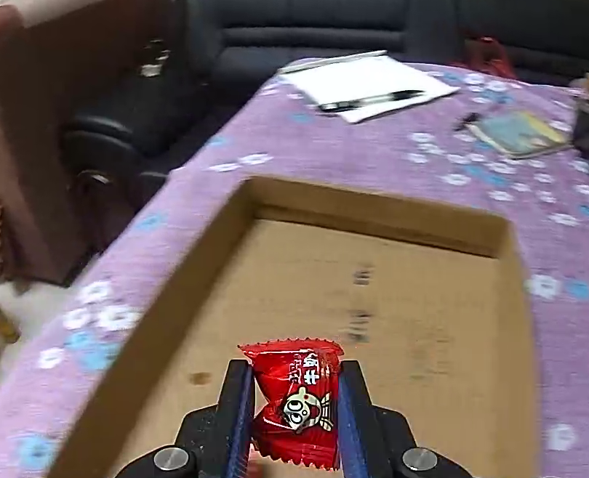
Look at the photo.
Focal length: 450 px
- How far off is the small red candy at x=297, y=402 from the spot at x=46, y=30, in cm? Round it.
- 131 centimetres.
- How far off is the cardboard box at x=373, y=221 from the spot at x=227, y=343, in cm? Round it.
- 14 centimetres.
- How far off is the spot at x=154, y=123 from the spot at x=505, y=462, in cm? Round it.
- 123 centimetres.
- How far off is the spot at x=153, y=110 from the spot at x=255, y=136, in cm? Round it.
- 89 centimetres.
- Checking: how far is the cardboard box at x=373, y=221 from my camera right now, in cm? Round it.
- 33 centimetres.
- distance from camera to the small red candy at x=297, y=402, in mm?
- 111 millimetres.
